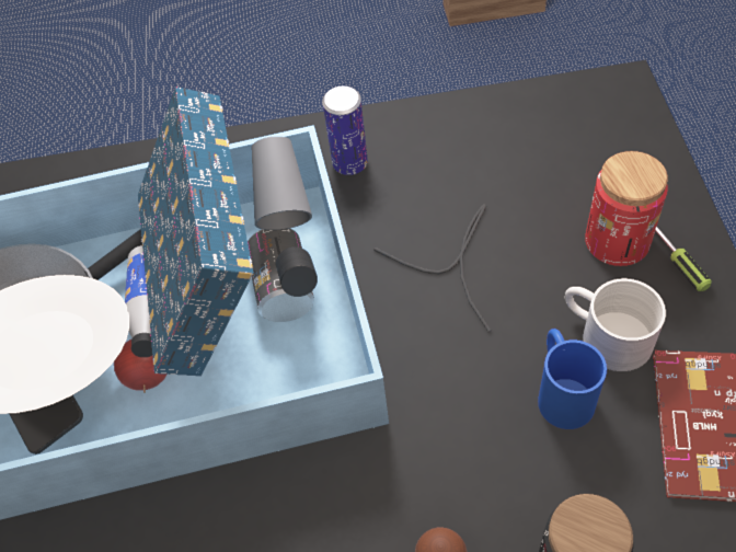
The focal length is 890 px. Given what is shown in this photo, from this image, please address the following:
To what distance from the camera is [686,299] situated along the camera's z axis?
1.160 meters

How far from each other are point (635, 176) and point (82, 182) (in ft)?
2.349

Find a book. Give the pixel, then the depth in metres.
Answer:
(717, 427), 1.046 metres

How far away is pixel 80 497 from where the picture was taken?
1.063 meters

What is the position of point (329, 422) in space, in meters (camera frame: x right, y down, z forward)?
(-0.046, 0.172, 1.053)

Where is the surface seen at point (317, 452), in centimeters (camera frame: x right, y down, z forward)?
(-6.1, 21.3, 107.9)

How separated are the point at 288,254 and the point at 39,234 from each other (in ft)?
1.305

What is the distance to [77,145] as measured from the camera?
8.342ft

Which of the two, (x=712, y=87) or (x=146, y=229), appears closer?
(x=146, y=229)

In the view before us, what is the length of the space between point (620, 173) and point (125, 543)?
0.738 metres

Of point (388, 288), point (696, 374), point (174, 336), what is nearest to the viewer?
point (174, 336)

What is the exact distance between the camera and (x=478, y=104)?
1.383m

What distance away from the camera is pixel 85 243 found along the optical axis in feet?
4.210

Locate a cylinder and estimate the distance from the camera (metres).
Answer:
(296,272), 1.079 metres

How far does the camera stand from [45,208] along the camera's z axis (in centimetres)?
121.7

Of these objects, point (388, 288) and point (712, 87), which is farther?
point (712, 87)

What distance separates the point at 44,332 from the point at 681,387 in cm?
78.0

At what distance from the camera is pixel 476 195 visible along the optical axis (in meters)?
1.283

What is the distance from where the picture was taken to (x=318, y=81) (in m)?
2.613
